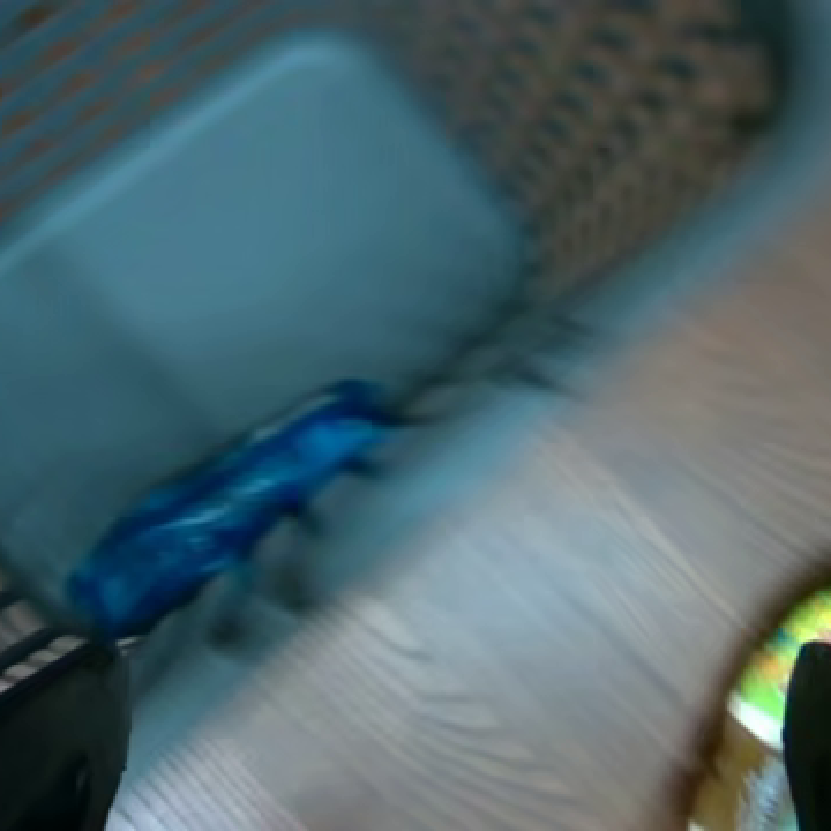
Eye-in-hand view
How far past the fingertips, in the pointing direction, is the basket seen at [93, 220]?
376 mm
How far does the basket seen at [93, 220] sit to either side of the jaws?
210 mm left
